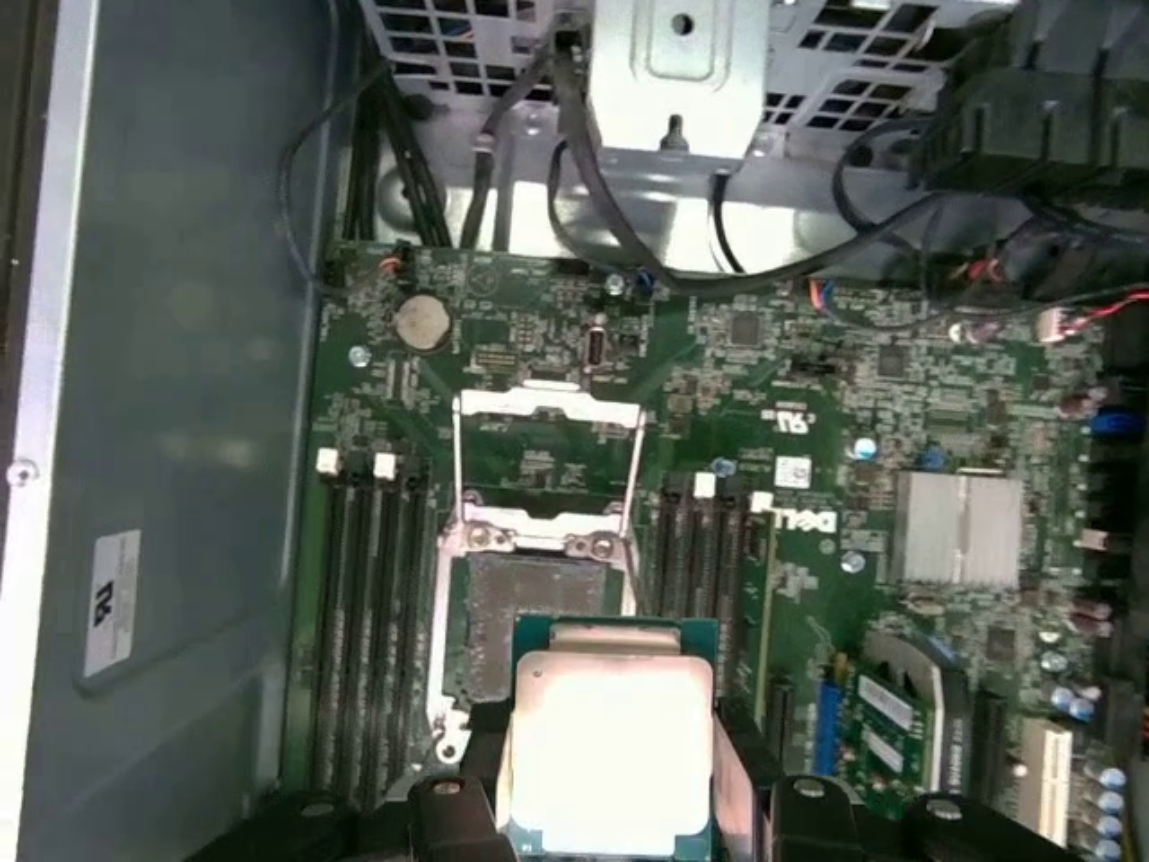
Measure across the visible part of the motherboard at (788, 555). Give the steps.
True size ≈ 30.3 cm
Edges: (302, 521), (1085, 577)
Size in the image = √((1085 - 302)² + (577 - 521)²) = 785 px
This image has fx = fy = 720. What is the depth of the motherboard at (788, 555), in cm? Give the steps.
Distance = focal length × true size / size in the image = 720 × 30.3 / 785 = 27.8 cm
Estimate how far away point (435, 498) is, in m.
0.270
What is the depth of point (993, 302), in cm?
27.5
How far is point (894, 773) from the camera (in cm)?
21.9
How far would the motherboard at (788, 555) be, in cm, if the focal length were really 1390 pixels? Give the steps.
Distance = focal length × true size / size in the image = 1390 × 30.3 / 785 = 53.7 cm
